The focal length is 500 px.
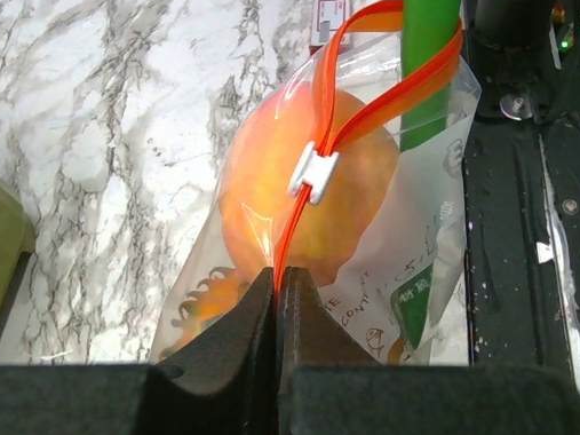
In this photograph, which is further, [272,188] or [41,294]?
[41,294]

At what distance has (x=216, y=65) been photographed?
1.609ft

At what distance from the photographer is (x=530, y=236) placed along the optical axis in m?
0.361

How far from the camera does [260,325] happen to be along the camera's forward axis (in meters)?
0.098

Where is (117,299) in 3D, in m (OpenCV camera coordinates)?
(-0.134, 0.064, 0.390)

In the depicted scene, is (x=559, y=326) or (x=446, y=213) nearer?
(x=446, y=213)

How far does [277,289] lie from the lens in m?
0.126

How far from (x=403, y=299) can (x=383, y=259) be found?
22 millimetres

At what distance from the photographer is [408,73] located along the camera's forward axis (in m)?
0.152

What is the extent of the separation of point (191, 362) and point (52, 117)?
484 millimetres

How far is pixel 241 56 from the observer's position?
19.32 inches

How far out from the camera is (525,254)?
35.6cm

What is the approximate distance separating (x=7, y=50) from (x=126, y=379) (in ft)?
2.064

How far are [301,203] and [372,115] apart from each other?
36 mm

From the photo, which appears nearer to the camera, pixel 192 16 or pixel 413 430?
pixel 413 430

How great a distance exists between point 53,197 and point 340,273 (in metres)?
0.368

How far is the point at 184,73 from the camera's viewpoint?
49.3 centimetres

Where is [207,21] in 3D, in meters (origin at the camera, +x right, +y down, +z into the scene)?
(-0.086, -0.207, 0.524)

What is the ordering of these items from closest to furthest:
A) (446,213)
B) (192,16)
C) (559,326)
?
(446,213) → (559,326) → (192,16)

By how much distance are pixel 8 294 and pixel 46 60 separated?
26.6 centimetres

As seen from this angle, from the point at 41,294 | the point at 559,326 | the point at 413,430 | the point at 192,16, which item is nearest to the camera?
the point at 413,430

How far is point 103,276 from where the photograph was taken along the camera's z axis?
0.402 m

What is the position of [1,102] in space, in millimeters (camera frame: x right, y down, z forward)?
(-295, -118, 515)
